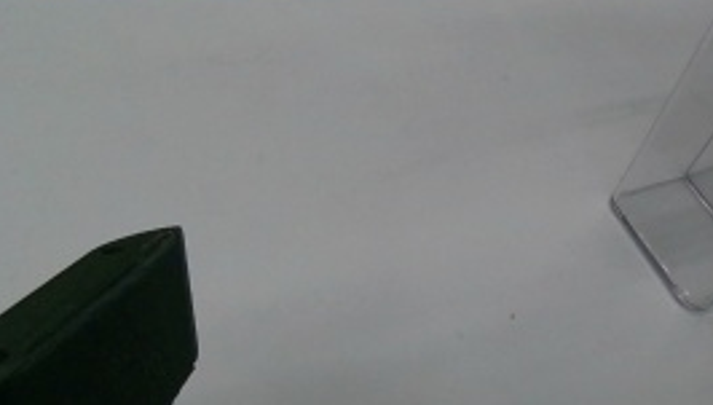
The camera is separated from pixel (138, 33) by 0.285 m.
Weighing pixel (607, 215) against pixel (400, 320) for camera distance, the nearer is pixel (400, 320).
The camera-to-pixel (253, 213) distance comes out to 0.222 m.
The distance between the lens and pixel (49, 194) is 0.225 m.
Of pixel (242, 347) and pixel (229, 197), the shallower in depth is pixel (242, 347).
